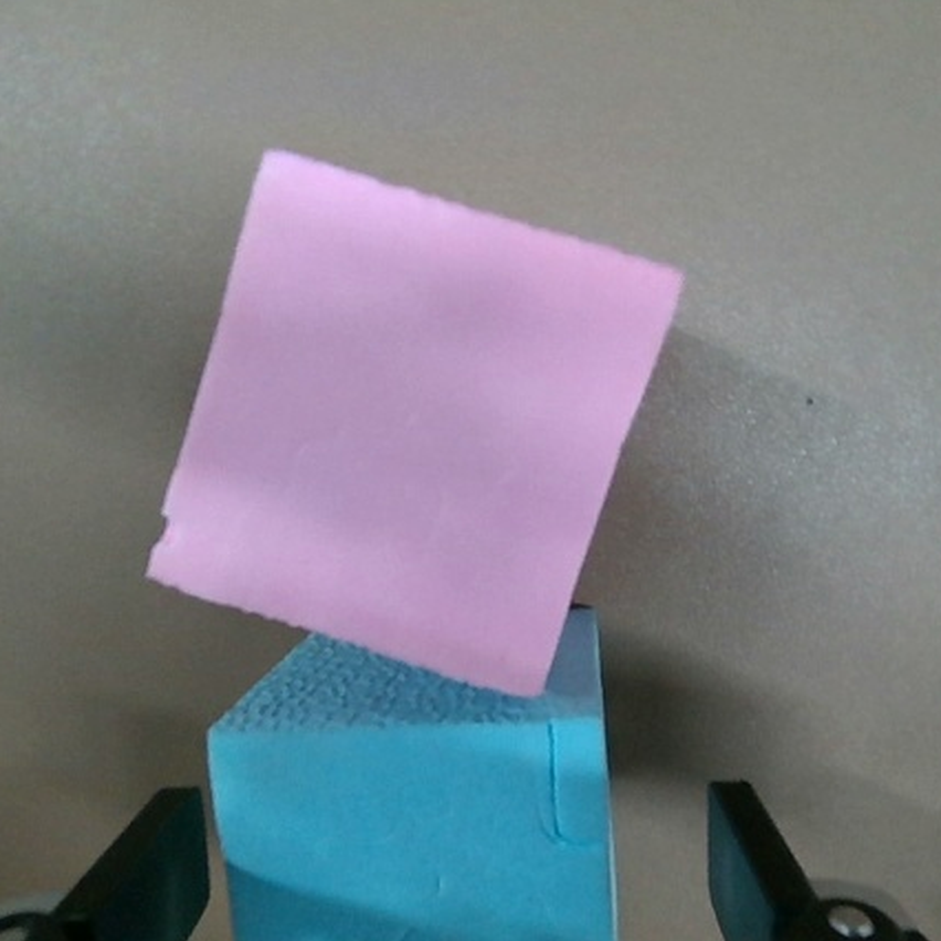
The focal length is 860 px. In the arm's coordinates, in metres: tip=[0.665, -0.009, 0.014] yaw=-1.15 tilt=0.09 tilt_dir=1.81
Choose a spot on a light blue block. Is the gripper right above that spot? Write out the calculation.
Light blue block: at (414, 816)
Where the gripper would land: (459, 798)
Error right in the picture ≈ 0.001 m
Error up in the picture ≈ 0.018 m (as if seen from straight overhead; perspective puts the point's pixel below the landing spot)
Picture right, in the arm's axes = (cos(yaw), sin(yaw)) = (cos(-1.15), sin(-1.15)) = (0.408, -0.913)
Picture up, in the arm's axes = (-sin(yaw), cos(yaw)) = (0.913, 0.408)
Move = error right × picture right + error up × picture up = 0.001 × (0.408, -0.913) + 0.018 × (0.913, 0.408) = (0.017, 0.006) m
New position = tip + move = (0.665, -0.009) + (0.017, 0.006) = (0.682, -0.003) m
Length of the move = √(0.017² + 0.006²) = 0.018 m
Lined up (within 0.02 m)? 0.018 < 0.02, so yes
